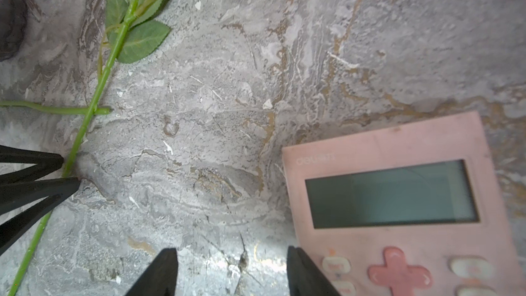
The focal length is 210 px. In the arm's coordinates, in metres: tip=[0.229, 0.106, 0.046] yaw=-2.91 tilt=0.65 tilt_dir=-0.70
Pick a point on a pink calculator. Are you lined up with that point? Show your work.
Pink calculator: at (403, 231)
Spot straight below the gripper: (262, 228)
Gap right in the image: about 0.068 m
Gap up in the image: about 0.014 m
Image right, in the arm's axes = (cos(yaw), sin(yaw)) = (cos(-2.91), sin(-2.91)) = (-0.973, -0.230)
Image up, in the arm's axes = (-sin(yaw), cos(yaw)) = (0.230, -0.973)
Move = gap right * image right + gap up * image up = 0.068 * (-0.973, -0.230) + 0.014 * (0.230, -0.973) = (-0.063, -0.029) m
Goal = tip + move = (0.229, 0.106) + (-0.063, -0.029) = (0.166, 0.077) m
Length of the move = sqrt((-0.063)^2 + (-0.029)^2) = 0.069 m
Lined up (within 0.02 m)? 0.069 >= 0.02, so no
